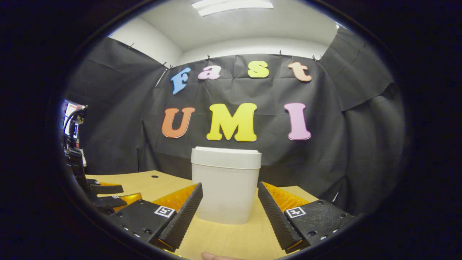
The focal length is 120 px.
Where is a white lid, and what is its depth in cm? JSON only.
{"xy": [217, 157], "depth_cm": 27.9}
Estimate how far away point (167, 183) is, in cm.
59.3
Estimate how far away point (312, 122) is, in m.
0.653
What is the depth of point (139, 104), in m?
0.842
